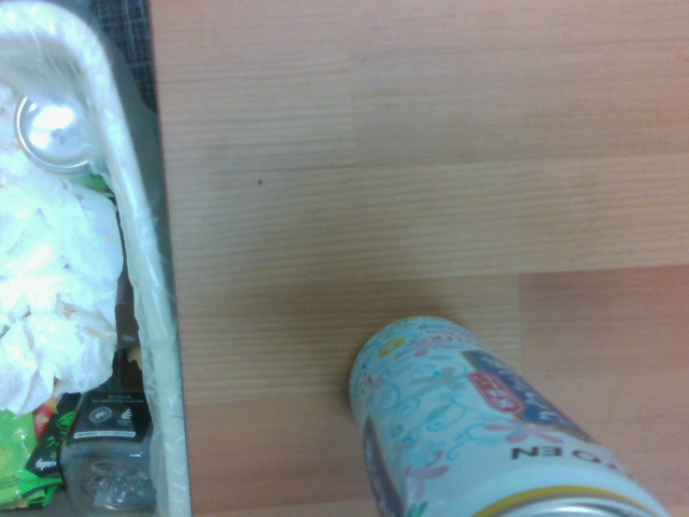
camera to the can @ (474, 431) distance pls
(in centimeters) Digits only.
14.3
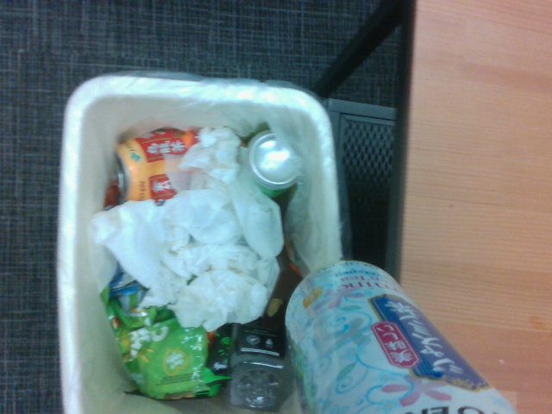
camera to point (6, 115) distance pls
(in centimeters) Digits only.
78.6
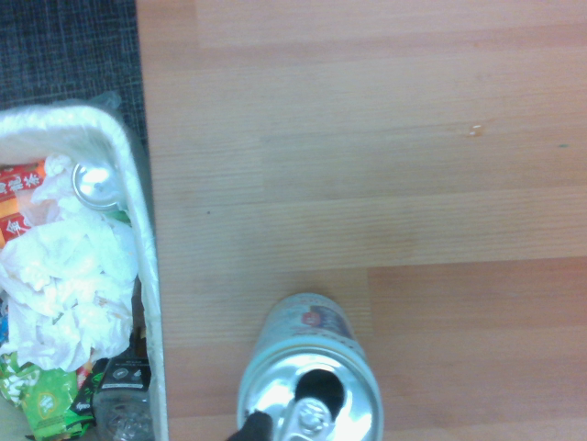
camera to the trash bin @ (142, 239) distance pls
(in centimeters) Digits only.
40.0
